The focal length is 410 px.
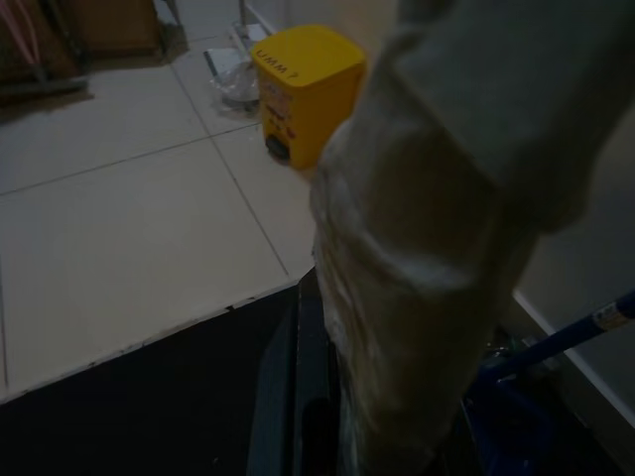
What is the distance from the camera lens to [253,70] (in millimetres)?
1147

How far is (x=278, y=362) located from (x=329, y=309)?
13 mm

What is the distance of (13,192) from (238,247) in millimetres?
545

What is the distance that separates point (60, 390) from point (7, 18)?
87.8cm

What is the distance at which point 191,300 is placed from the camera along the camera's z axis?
2.634 ft

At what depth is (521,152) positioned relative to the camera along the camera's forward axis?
0.046m

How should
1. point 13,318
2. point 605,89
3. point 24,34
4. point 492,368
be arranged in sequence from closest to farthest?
point 605,89, point 492,368, point 13,318, point 24,34

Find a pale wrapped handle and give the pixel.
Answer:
[417,278]

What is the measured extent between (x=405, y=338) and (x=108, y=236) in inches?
37.13

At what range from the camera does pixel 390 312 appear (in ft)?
0.191

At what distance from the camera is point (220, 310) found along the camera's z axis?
31.23 inches

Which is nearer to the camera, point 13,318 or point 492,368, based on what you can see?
point 492,368

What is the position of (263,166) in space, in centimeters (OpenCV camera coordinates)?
(-14.3, -18.1, 104.3)

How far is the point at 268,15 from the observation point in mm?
1263

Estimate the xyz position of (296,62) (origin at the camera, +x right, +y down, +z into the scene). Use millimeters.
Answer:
(-49, -379, 876)

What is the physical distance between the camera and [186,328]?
0.766 m

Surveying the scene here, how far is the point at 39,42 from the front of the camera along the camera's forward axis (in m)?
1.030

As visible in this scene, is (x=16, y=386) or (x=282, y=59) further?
(x=282, y=59)
